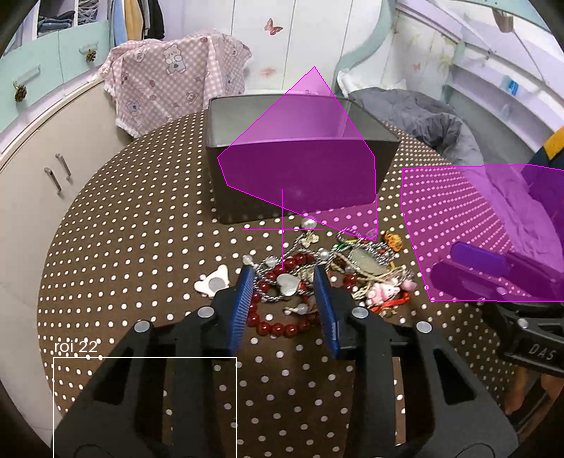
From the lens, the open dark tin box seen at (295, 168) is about 0.138 metres away.
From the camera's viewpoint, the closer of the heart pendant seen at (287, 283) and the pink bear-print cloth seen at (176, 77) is the heart pendant.
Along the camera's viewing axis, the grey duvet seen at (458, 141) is 0.662 metres out.
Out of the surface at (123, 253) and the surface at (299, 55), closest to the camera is the surface at (123, 253).
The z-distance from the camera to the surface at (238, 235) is 0.155 metres.
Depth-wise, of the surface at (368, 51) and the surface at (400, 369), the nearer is the surface at (400, 369).
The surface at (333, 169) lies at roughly 0.147 metres from the camera.
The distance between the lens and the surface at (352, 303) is 0.084 metres.
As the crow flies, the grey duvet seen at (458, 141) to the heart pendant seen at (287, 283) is 0.987 metres.
